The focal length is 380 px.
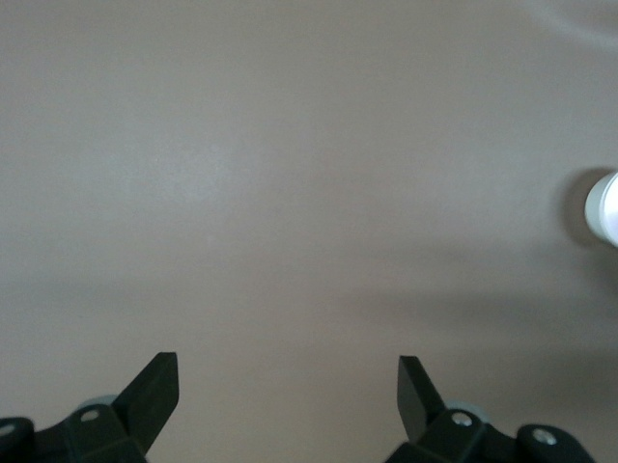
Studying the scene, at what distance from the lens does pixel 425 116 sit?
517 mm

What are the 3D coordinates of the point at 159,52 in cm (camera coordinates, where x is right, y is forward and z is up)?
(-21.3, 51.9, 25.6)

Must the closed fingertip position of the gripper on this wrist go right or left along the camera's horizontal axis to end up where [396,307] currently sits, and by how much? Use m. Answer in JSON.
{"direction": "right", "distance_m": 0.130}

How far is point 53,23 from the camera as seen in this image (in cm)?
51.8

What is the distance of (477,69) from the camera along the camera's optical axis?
0.512 meters

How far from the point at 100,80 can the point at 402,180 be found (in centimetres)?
44.6

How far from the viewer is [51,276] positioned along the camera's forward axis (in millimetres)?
540

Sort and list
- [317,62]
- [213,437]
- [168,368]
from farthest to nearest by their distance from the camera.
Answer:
[213,437] > [317,62] > [168,368]

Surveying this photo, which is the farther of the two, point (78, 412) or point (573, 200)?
point (573, 200)

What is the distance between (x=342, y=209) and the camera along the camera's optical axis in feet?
1.727

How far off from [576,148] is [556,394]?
35.1 cm

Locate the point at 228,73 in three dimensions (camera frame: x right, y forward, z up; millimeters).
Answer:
(-116, 519, 226)

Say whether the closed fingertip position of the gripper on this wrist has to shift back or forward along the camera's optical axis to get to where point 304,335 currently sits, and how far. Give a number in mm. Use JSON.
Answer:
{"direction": "forward", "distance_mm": 373}

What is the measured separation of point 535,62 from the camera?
1.674 ft

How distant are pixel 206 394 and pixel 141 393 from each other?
474mm

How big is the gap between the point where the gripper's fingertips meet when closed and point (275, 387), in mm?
412

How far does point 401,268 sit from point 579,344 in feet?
0.913

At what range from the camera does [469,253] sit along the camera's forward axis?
52.6 centimetres

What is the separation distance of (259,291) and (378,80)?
0.339 metres

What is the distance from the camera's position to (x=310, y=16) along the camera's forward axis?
512 millimetres

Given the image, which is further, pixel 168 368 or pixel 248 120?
pixel 248 120

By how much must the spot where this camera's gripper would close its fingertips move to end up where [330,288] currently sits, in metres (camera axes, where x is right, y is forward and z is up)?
(0.037, 0.369, -0.013)

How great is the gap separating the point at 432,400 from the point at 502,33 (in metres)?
0.560

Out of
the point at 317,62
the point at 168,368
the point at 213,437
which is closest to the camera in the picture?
the point at 168,368

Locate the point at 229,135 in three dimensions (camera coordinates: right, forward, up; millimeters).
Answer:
(-116, 523, 140)

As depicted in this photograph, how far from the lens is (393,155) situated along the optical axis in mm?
521
